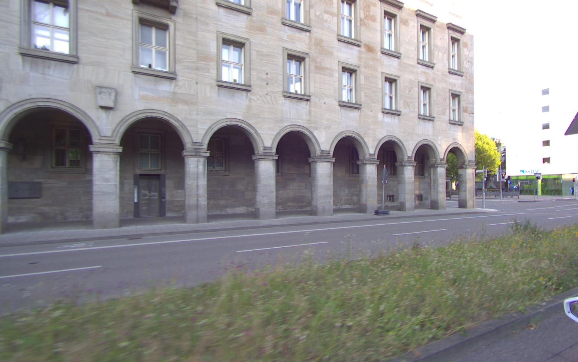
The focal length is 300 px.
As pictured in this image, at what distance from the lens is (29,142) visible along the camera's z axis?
44.9 ft

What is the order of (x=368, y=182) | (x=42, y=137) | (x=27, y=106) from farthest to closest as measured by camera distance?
1. (x=368, y=182)
2. (x=42, y=137)
3. (x=27, y=106)

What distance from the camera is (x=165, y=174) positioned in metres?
16.5

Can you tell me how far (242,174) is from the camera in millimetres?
18679

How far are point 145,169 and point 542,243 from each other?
16510 mm

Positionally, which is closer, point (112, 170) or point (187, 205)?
point (112, 170)

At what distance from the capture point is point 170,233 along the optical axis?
11234 mm

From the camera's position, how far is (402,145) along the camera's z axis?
20.8 meters

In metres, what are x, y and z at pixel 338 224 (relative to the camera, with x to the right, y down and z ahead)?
(2.11, 1.78, 13.25)

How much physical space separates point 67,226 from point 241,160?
938cm

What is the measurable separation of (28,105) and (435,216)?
19.3 metres

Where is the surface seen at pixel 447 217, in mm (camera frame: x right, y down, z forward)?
(8420, 1769, 15987)

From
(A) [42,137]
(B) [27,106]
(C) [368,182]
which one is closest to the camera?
(B) [27,106]

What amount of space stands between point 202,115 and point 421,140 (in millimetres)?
15848

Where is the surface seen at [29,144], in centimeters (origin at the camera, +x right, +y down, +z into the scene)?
(-1212, -170, 1371)

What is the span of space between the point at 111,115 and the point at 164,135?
4.19m

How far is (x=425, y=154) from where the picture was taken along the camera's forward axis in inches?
1075

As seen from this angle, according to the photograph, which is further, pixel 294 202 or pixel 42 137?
pixel 294 202

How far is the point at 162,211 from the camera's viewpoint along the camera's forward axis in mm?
16339

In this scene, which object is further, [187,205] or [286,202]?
[286,202]

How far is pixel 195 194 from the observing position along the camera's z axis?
13.9 meters

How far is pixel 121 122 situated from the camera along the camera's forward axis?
40.8 ft

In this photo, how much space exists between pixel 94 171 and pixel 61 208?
4101 millimetres
